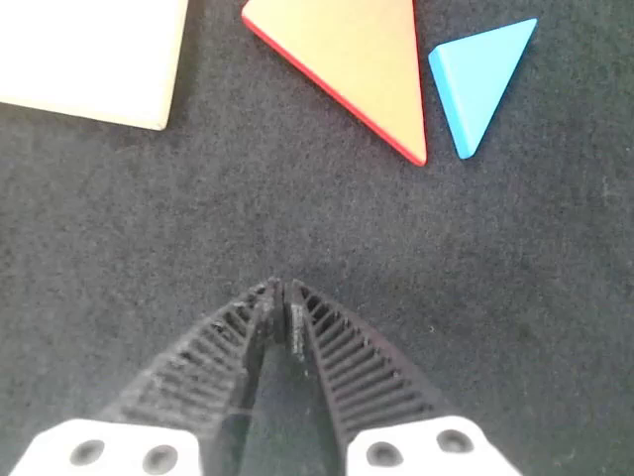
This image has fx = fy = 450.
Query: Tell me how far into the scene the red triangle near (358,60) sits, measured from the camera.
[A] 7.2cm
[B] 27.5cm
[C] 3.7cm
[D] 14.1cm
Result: D
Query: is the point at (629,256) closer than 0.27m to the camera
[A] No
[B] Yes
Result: B
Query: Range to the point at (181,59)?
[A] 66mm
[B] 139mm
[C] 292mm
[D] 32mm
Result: B
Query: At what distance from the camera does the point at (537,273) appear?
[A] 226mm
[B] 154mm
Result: B
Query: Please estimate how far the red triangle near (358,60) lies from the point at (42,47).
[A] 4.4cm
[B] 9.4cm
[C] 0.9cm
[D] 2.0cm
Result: B
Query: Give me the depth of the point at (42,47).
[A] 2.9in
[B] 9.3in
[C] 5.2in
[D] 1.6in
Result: C
